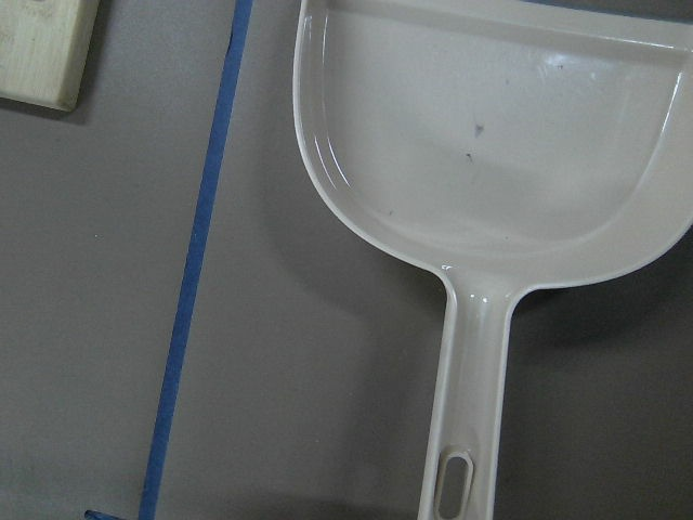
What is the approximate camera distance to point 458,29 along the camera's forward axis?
295 mm

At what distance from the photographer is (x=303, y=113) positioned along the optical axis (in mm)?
284

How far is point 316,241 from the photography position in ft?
0.99

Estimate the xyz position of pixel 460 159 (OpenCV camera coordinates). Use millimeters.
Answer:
(67, -61, 297)

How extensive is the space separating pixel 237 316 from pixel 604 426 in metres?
0.23

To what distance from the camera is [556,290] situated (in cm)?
29.7

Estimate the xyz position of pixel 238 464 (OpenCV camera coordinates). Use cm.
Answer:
(-6.6, 12.2, 30.6)

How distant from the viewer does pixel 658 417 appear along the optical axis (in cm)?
29.7

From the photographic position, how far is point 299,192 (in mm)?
301

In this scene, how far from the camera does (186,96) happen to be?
0.992 feet

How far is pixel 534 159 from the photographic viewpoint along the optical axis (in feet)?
0.97

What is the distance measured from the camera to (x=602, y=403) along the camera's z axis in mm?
298

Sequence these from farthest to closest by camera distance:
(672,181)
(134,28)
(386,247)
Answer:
(134,28), (672,181), (386,247)

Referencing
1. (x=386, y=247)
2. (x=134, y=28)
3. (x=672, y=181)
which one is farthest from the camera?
(x=134, y=28)

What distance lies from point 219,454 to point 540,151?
0.26 m

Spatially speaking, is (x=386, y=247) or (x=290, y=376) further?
(x=290, y=376)

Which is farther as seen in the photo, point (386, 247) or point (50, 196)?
point (50, 196)

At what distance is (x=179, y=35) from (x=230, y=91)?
0.05 meters

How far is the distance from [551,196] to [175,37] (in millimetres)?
243

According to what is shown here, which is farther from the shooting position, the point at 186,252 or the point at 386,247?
the point at 186,252

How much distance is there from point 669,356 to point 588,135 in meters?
0.14

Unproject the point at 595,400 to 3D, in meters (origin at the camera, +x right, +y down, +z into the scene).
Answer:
(0.147, 0.081, 0.298)

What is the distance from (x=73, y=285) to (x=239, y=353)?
0.11 metres
